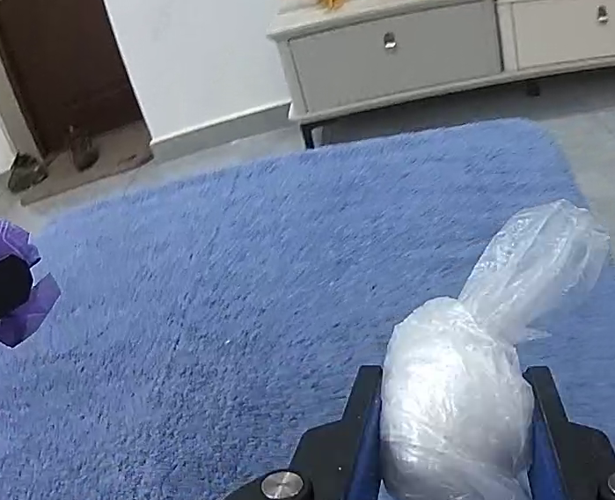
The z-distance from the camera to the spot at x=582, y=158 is 48.8 in.
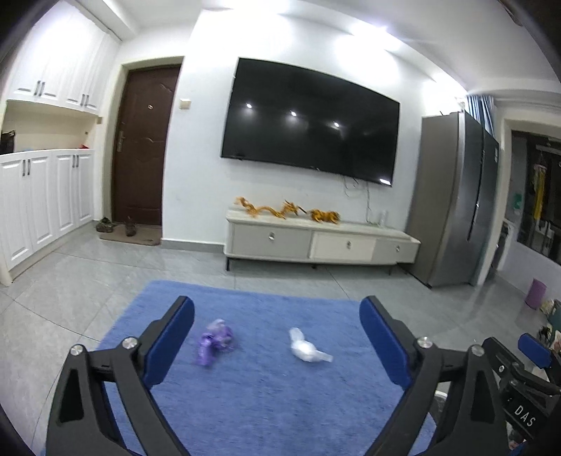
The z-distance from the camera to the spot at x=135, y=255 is 60.6 in.
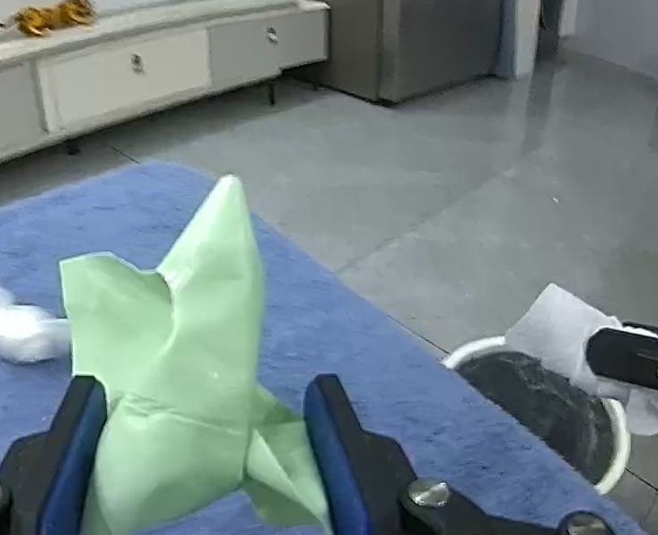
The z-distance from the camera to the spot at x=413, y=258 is 50.6 in.
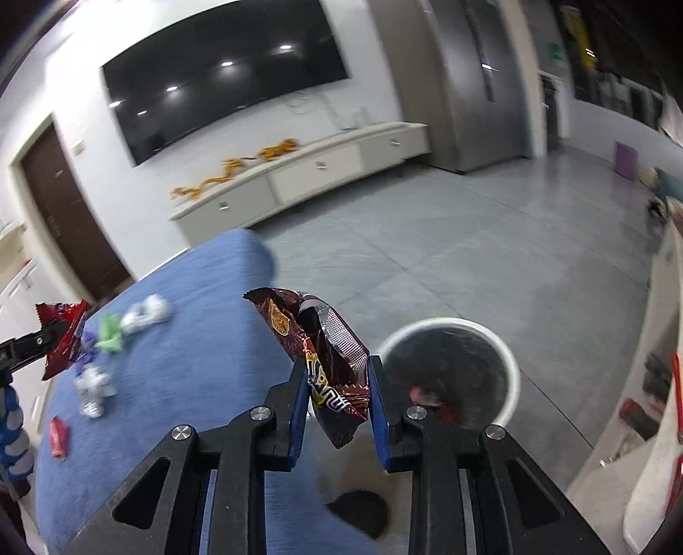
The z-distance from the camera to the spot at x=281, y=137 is 60.0 in.
